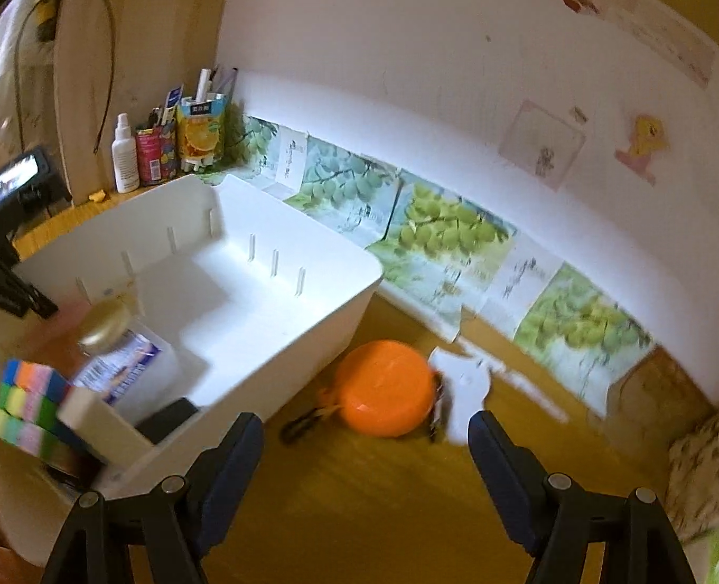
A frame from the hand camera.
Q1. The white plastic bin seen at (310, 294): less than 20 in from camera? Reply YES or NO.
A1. YES

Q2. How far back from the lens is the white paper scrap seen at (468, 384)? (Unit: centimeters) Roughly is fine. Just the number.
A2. 27

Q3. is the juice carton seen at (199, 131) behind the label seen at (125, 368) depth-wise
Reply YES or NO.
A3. YES

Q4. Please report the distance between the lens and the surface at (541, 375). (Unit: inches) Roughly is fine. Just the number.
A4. 13

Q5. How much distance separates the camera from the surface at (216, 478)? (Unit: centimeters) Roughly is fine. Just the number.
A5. 7

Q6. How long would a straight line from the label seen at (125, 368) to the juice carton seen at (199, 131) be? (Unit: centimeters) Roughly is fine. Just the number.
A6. 42

